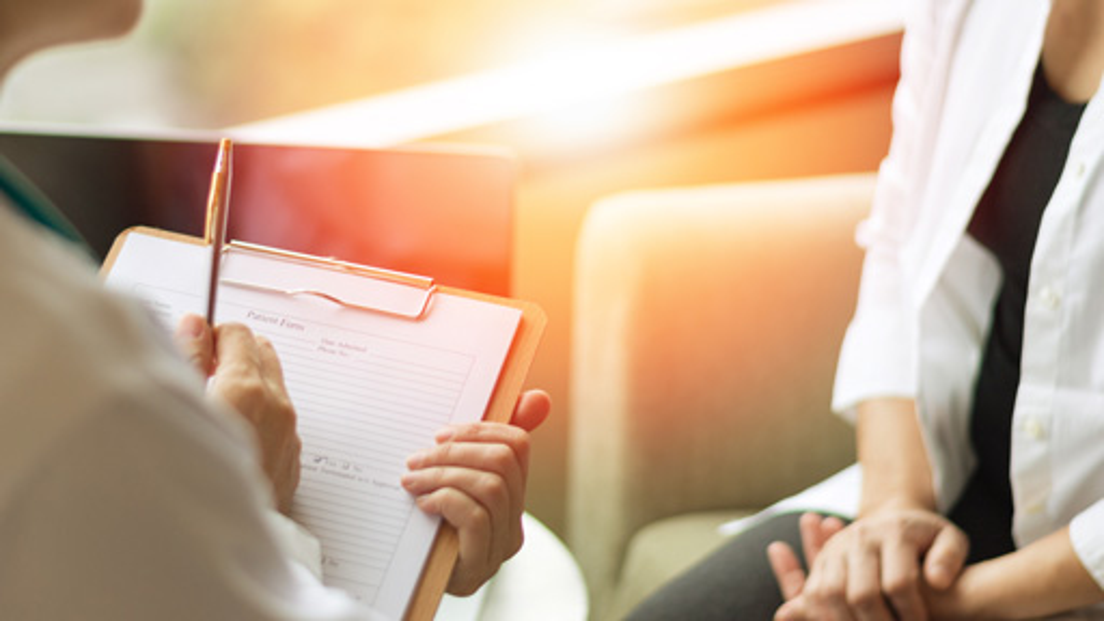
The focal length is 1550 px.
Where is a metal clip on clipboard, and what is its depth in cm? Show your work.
Location: (339, 268)
Edge pixels: (223, 255), (432, 298)
Span in pixels = √((432 - 223)² + (298 - 255)²) = 213 px
Physical span ≈ 12.3 cm
Depth = focal length · physical span / span in pixels = 1550 · 12.3 / 213 = 89.5 cm
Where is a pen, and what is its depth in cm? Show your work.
Location: (218, 218)
Edge pixels: (212, 326), (225, 139)
Span in pixels = √((225 - 212)² + (326 - 139)²) = 187 px
Physical span ≈ 10.1 cm
Depth = focal length · physical span / span in pixels = 1550 · 10.1 / 187 = 83.7 cm
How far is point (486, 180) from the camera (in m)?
1.261
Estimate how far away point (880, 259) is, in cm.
123.3
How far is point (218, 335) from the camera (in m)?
0.807
